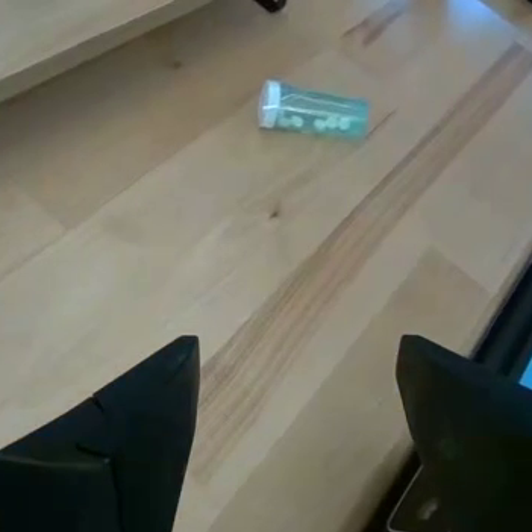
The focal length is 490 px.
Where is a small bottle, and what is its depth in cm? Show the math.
Position in the image: (299, 111)
Edge pixels: (259, 103), (368, 117)
Size in the image = √((368 - 259)² + (117 - 103)²) = 110 px
Real size ≈ 6.8 cm
Depth = focal length · real size / size in the image = 490 · 6.8 / 110 = 30.3 cm
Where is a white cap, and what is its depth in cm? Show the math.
Position in the image: (269, 105)
Edge pixels: (266, 128), (272, 81)
Size in the image = √((272 - 266)² + (128 - 81)²) = 47 px
Real size ≈ 2.6 cm
Depth = focal length · real size / size in the image = 490 · 2.6 / 47 = 27.1 cm
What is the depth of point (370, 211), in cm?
28.7
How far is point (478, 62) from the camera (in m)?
0.377
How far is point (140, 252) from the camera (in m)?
0.243
